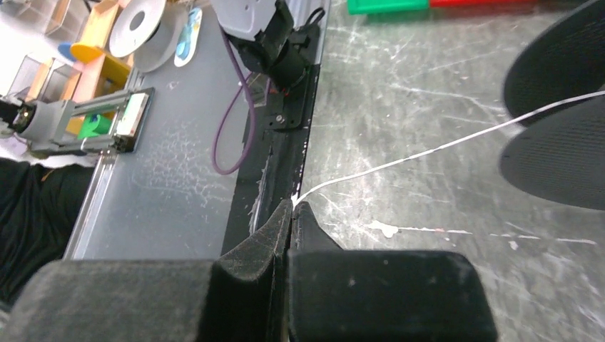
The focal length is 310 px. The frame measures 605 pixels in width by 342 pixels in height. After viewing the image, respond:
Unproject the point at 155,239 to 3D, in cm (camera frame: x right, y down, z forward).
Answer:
(-27.5, 12.5, 55.3)

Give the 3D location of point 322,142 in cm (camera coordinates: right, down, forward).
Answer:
(2.1, -4.0, 45.4)

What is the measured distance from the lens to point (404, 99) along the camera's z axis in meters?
0.415

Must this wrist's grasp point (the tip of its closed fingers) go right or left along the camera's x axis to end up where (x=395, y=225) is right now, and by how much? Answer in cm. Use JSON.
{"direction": "right", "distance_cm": 10.9}

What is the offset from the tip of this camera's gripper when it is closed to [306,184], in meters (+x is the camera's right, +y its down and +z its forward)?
(0.003, 0.002, 0.294)

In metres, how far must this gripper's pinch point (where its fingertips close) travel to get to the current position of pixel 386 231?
0.247

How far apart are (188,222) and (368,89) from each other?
14.33 inches

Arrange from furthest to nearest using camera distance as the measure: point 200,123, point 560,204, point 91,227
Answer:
point 91,227, point 200,123, point 560,204

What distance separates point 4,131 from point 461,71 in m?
1.085

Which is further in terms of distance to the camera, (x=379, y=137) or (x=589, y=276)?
(x=379, y=137)

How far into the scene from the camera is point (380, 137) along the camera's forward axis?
16.24 inches

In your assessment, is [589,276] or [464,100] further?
[464,100]

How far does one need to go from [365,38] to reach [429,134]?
19.8 cm

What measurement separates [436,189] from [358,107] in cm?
16.2

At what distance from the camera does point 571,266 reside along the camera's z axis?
279mm

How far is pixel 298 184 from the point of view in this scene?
0.449 metres

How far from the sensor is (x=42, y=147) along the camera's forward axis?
83.9 cm

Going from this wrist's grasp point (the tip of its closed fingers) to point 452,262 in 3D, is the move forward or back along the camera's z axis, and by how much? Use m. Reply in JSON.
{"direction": "back", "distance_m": 0.116}

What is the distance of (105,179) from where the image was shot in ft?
2.300

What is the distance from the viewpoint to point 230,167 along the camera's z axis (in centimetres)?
52.2

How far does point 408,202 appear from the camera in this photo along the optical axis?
367 mm

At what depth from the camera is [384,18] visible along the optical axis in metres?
0.477

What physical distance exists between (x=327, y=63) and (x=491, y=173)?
0.966 ft

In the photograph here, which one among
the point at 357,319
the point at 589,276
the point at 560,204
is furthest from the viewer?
the point at 560,204

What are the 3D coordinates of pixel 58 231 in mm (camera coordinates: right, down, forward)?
(-686, 171, 840)

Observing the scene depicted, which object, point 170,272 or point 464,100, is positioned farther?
point 464,100

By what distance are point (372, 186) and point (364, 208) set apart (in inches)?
1.17
